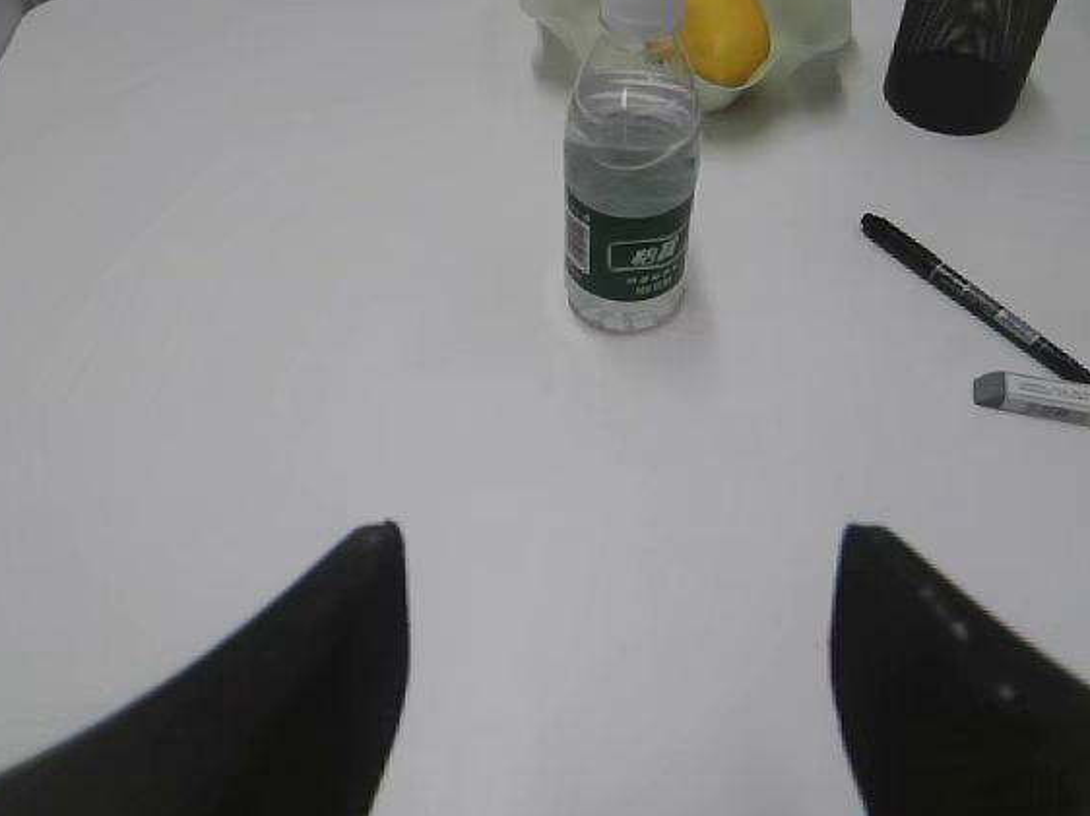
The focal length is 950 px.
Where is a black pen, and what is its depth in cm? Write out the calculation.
Pixel: (898, 245)
Opposite edges: (864, 218), (1085, 383)
Size in pixels = sqrt((1085 - 864)^2 + (383 - 218)^2) = 276 px
Real size: about 13.4 cm
Distance from the camera = focal length * real size / size in pixels = 950 * 13.4 / 276 = 46.1 cm
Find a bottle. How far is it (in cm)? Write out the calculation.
Pixel: (631, 128)
Opposite edges: (565, 142), (699, 142)
Size in pixels = 699 - 565 = 134 px
Real size: about 5.5 cm
Distance from the camera = focal length * real size / size in pixels = 950 * 5.5 / 134 = 39.0 cm
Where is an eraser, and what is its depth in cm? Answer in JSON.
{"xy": [1054, 400], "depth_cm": 42.8}
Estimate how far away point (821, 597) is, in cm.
37.5
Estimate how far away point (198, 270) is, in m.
0.486
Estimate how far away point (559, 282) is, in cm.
48.4
